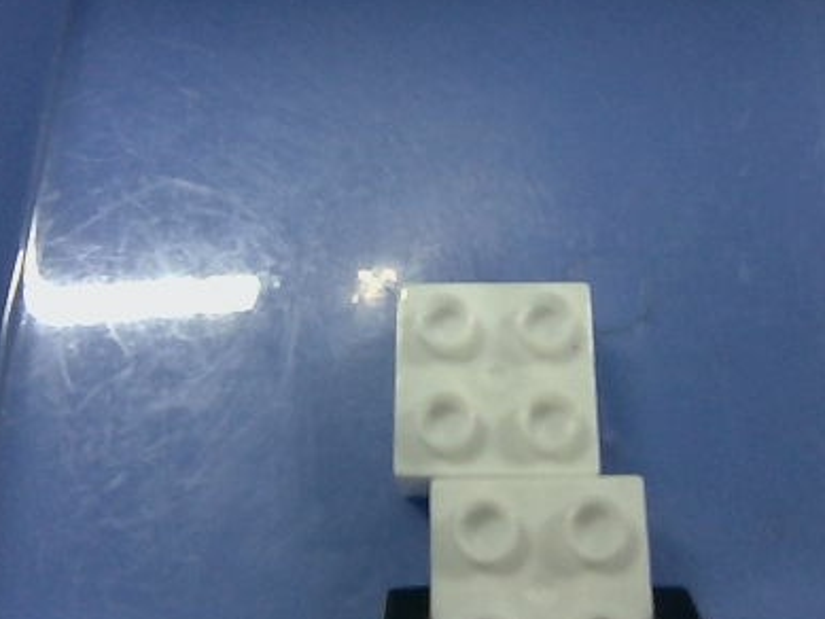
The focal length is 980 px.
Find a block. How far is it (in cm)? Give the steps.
Pixel: (541, 596)
Edge pixels: (431, 594), (649, 589)
Apparent span = sqrt((649 - 431)^2 + (594 - 589)^2) = 218 px
True span ≈ 3.2 cm
Distance = focal length * true span / apparent span = 980 * 3.2 / 218 = 14.4 cm
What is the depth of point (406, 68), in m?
0.199
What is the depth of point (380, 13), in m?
0.204
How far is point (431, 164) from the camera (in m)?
0.191
